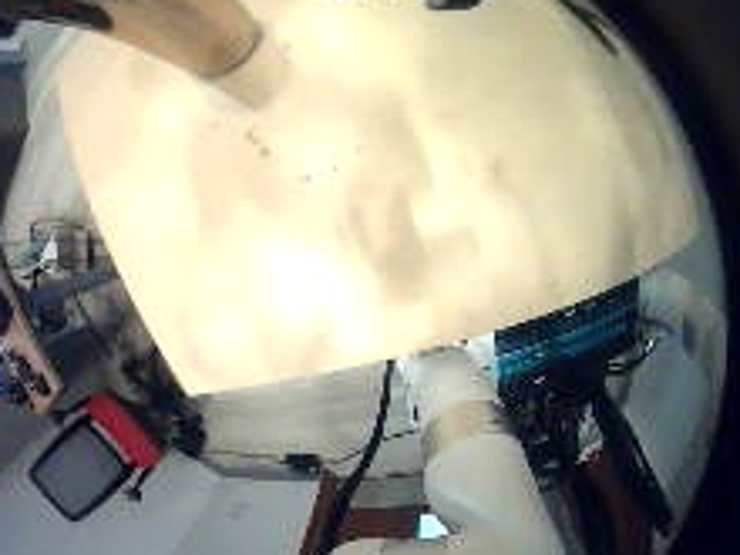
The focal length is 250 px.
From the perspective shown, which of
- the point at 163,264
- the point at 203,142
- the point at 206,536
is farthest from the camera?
the point at 206,536

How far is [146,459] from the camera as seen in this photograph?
64.9 centimetres

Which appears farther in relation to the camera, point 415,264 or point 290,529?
point 290,529

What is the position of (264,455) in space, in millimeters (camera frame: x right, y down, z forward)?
(-597, 1152, 1258)

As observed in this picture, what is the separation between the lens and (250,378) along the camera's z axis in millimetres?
312

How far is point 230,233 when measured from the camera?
0.266 m

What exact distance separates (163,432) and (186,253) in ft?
4.985

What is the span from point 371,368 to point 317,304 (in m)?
0.916

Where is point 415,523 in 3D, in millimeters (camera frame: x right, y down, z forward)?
(377, 1223, 988)

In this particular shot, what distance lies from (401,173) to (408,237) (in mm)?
64

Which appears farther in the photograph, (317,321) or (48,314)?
(48,314)

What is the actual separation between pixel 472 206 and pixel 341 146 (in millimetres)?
143

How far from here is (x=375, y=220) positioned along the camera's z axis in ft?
0.880

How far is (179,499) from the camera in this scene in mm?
898

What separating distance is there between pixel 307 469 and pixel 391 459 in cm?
49.2

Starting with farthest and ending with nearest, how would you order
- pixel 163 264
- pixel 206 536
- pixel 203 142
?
pixel 206 536 → pixel 163 264 → pixel 203 142

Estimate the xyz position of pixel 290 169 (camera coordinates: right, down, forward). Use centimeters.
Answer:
(-7.5, -11.7, 25.3)

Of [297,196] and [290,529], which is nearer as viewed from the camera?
[297,196]

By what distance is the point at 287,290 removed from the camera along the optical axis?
283 millimetres

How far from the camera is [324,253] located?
274 millimetres

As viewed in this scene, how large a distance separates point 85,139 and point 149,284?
0.965ft

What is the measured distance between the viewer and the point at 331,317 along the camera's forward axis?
0.292 m

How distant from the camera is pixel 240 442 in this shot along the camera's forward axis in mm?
1235
